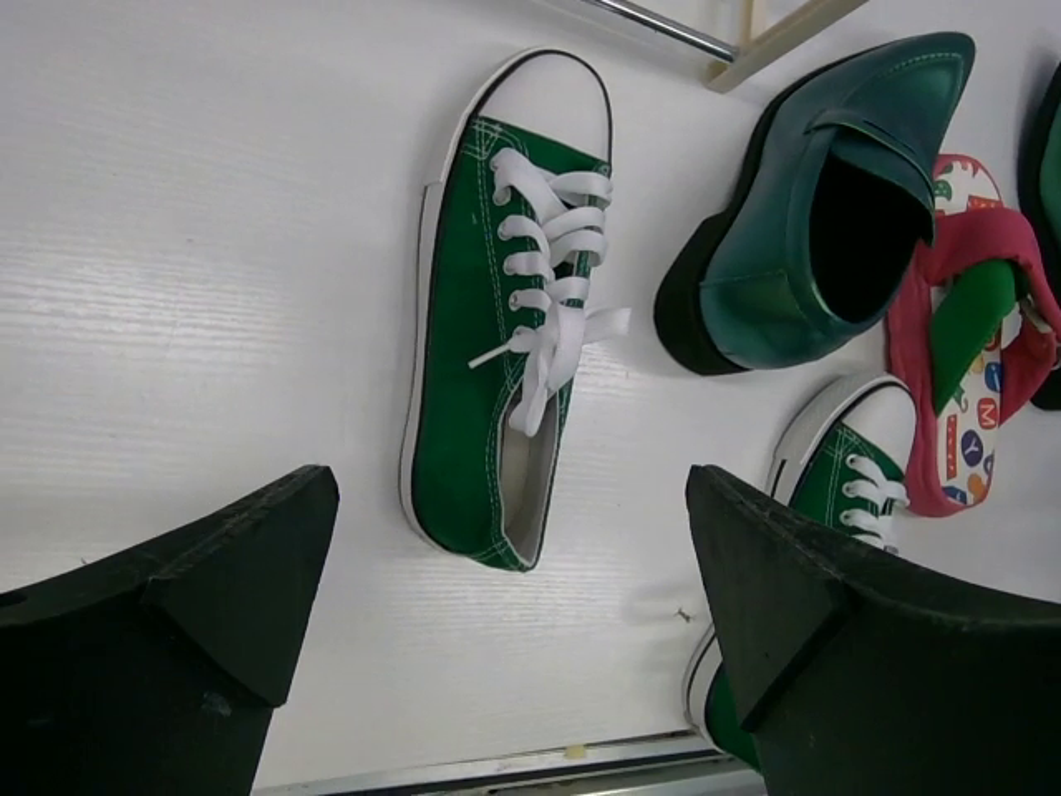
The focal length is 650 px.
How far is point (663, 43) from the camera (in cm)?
38.8
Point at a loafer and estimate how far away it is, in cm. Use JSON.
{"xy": [786, 274], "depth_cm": 31.0}
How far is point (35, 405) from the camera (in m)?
0.265
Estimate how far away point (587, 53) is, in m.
0.367
